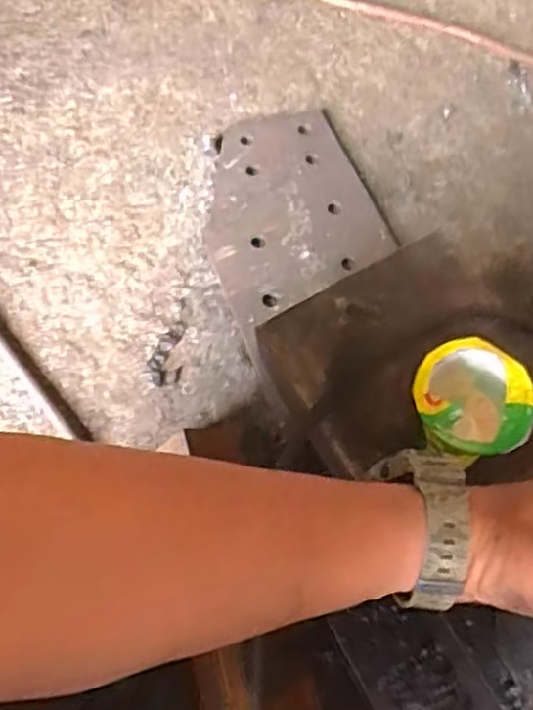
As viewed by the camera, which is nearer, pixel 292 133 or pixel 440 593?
pixel 440 593

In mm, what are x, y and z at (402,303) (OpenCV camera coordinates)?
(107, -41, 551)

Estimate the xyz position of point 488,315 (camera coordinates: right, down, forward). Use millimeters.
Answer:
(170, -31, 534)

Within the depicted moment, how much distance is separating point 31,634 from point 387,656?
1.281ft

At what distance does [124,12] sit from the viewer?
3.195 feet

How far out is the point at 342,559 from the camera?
0.320 metres

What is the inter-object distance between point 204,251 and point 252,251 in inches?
2.21

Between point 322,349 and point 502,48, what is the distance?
1.991 feet

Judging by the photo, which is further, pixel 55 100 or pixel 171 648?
pixel 55 100

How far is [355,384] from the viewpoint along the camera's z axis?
53.6cm

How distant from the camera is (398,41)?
0.932 m

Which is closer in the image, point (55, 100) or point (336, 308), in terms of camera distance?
point (336, 308)

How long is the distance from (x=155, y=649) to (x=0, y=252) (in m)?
0.646

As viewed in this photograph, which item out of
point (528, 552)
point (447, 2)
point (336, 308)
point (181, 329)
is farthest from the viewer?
point (447, 2)

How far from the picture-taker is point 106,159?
87.2cm

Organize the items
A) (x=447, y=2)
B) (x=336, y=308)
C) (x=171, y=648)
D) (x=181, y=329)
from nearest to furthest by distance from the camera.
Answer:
(x=171, y=648)
(x=336, y=308)
(x=181, y=329)
(x=447, y=2)

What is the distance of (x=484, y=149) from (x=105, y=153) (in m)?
0.478

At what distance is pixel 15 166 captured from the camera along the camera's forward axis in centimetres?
87.3

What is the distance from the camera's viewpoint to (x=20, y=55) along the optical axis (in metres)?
0.949

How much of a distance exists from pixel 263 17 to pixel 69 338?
20.99 inches

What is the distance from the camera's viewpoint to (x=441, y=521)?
0.354m

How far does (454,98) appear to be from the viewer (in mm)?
881

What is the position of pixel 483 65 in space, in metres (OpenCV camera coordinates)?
(0.291, -0.387, 0.902)
